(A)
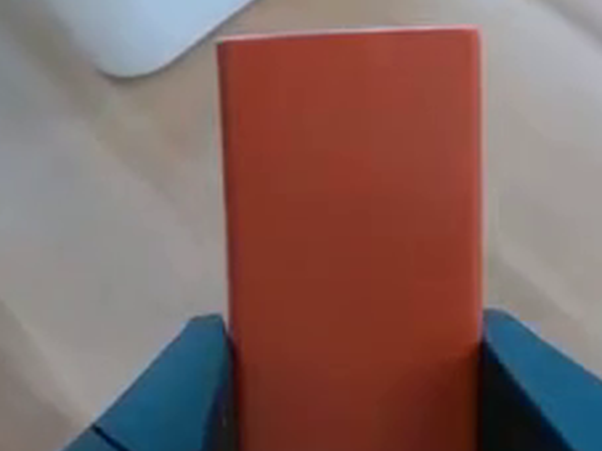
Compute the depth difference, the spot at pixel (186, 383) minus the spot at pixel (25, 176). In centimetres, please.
-23.6 centimetres
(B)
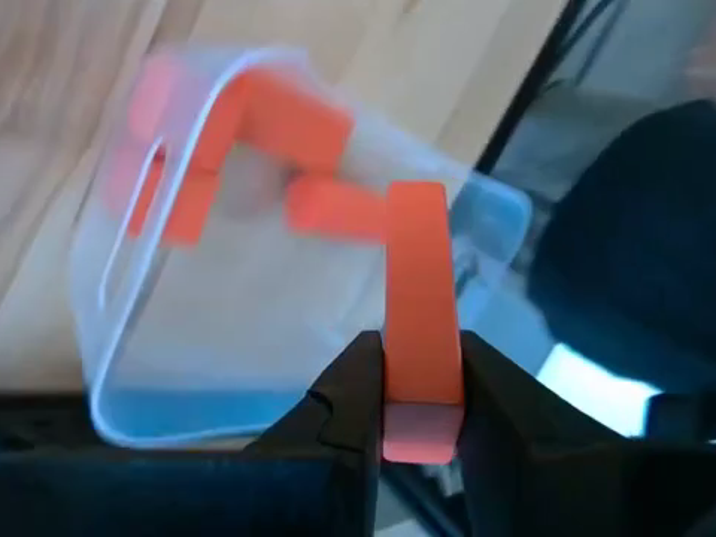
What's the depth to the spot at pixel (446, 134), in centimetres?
31.8 centimetres
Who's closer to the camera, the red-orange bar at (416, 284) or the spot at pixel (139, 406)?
the red-orange bar at (416, 284)
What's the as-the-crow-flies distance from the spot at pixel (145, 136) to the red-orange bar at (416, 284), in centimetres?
13.5 centimetres
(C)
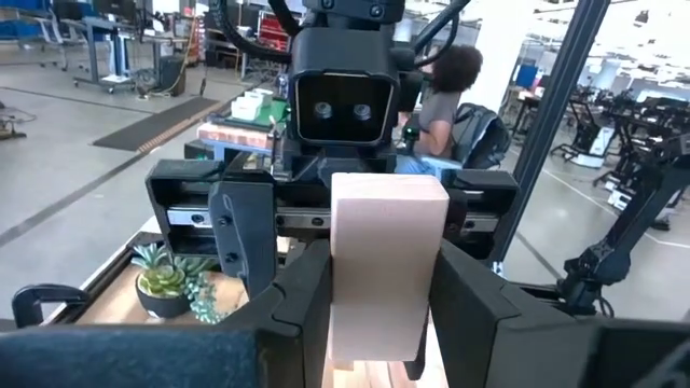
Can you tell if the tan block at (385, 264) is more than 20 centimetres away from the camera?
nope
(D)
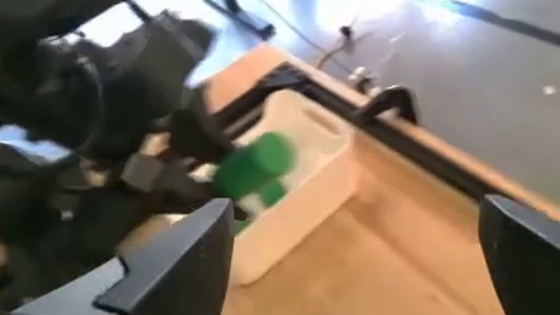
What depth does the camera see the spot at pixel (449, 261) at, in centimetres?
43.6 centimetres
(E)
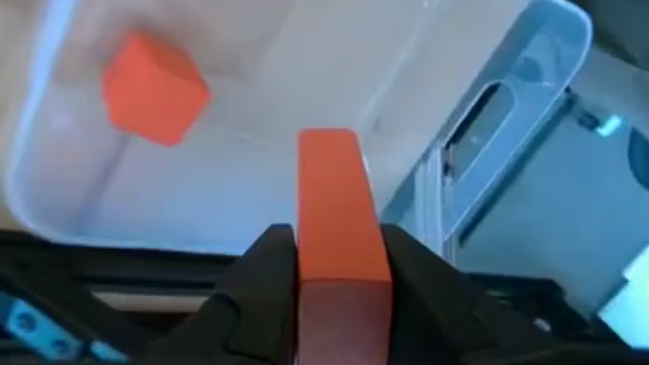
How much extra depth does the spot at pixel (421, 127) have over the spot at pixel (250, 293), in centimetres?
26.8 centimetres
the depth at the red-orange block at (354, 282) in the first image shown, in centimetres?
9.4 centimetres
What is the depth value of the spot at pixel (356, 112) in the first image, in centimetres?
9.2 centimetres
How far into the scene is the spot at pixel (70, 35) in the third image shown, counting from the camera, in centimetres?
524.9 centimetres
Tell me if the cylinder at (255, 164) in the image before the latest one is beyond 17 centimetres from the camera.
yep
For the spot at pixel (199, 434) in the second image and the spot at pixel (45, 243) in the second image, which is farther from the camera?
the spot at pixel (199, 434) in the second image
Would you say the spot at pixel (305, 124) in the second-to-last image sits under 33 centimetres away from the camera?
nope
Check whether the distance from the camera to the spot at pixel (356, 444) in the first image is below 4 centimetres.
nope
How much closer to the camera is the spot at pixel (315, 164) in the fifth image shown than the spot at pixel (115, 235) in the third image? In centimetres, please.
205.5 centimetres
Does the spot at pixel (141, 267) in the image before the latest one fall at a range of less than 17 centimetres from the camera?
yep
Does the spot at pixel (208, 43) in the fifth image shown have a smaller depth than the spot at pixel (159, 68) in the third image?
yep
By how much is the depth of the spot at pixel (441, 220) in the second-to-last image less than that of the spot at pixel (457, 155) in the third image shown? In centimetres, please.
125.5 centimetres
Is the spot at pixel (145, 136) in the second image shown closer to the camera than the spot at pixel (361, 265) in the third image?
nope
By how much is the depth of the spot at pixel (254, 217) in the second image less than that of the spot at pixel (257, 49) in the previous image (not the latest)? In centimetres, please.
52.7 centimetres
